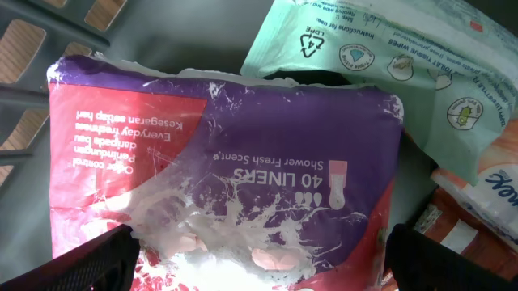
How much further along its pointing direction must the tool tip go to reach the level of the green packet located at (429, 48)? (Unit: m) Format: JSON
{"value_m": 0.027}
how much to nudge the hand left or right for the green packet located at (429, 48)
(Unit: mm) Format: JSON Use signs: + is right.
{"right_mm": 60}
